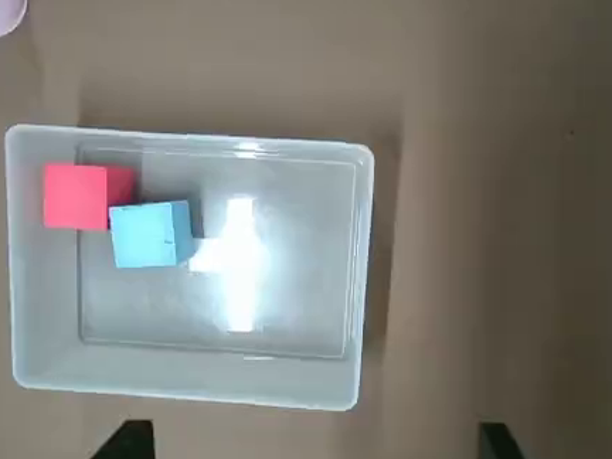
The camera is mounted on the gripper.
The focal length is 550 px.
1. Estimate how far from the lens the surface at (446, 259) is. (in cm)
57.2 cm, roughly.
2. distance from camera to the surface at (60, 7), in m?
The surface at (60, 7) sits about 0.584 m away.
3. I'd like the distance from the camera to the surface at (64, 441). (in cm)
Depth: 63.5 cm.
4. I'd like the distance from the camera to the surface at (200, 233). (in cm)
It's 59.3 cm away.
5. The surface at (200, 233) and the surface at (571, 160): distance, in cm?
About 39.4 cm apart.
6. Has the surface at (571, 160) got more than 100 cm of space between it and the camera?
no
